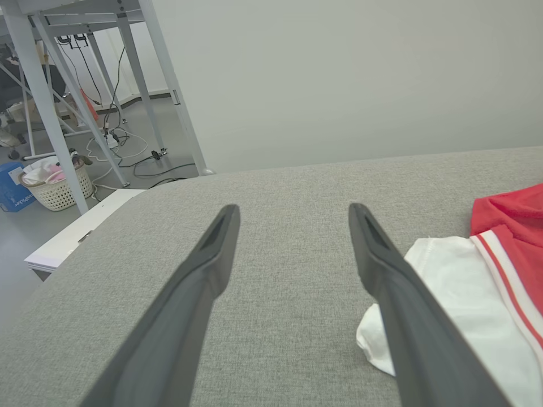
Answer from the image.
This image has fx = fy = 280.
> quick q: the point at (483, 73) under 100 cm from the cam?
Yes.
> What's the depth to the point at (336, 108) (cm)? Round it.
The camera is 59 cm from the point at (336, 108).
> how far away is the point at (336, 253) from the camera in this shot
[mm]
257 mm, roughly.
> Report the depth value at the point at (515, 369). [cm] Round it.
I'd estimate 16 cm.
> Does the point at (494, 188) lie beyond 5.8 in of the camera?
Yes.
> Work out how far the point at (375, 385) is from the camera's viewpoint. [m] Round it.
Roughly 0.17 m from the viewpoint.
